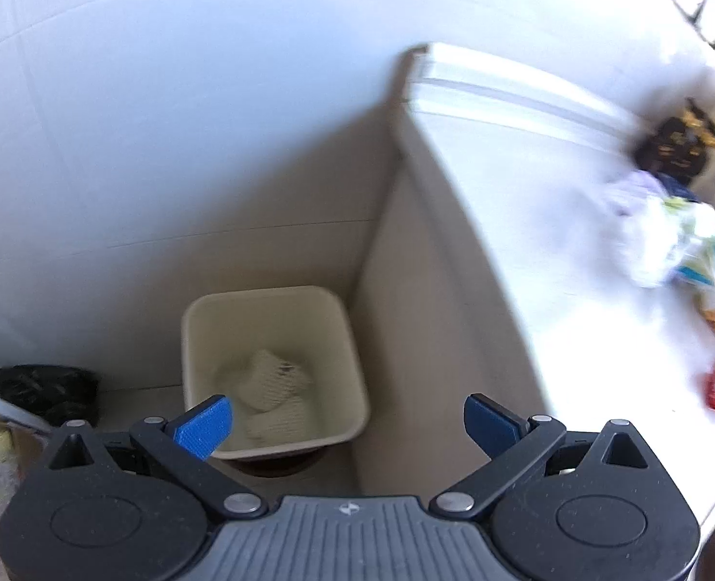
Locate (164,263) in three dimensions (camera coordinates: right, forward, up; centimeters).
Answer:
(-24.1, 40.2, 3.7)

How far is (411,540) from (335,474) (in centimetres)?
76.2

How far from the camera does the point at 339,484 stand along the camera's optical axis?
705 millimetres

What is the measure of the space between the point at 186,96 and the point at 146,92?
0.117 ft

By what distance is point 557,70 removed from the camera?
11.11 inches

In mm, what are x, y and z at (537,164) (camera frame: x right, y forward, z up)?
(167, 288, 118)

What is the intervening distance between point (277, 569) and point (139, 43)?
307mm

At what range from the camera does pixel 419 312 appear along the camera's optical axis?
0.364m

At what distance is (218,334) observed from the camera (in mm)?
503

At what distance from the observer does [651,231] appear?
0.199 meters

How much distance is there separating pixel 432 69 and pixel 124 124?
26.6 centimetres

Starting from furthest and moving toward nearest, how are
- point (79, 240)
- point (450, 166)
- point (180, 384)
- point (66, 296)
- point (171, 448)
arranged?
1. point (180, 384)
2. point (66, 296)
3. point (79, 240)
4. point (450, 166)
5. point (171, 448)

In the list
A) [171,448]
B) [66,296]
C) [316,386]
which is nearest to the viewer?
[171,448]

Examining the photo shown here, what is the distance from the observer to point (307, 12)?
0.678 feet

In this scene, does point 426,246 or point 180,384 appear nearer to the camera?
point 426,246

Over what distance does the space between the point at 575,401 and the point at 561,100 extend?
1.048 ft

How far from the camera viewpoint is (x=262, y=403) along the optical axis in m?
0.549

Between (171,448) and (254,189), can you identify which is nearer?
(171,448)

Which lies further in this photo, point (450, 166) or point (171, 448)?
point (450, 166)

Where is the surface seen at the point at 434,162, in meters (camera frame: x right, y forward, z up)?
(0.059, 0.259, 0.099)

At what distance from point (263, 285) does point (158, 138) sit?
271 mm

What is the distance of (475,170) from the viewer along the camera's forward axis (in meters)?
0.256

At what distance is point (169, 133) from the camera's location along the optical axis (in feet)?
0.860
